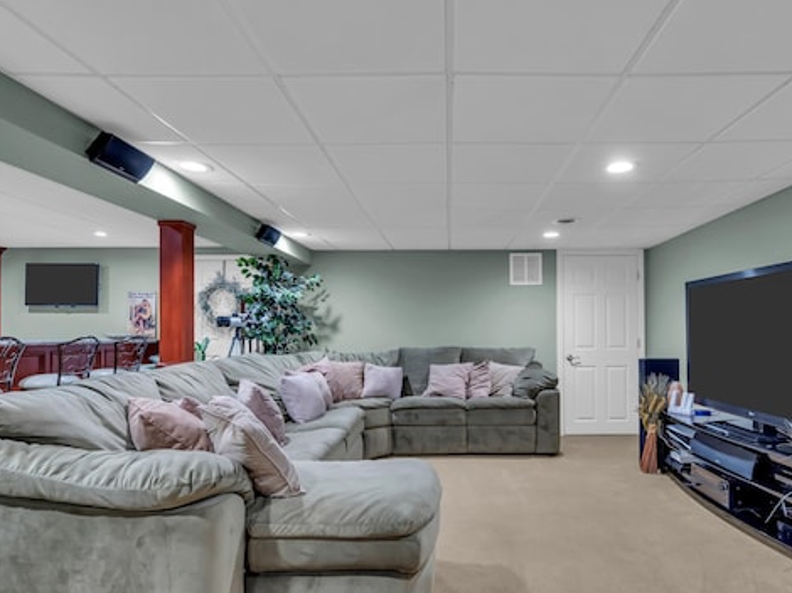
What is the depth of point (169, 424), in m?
2.142
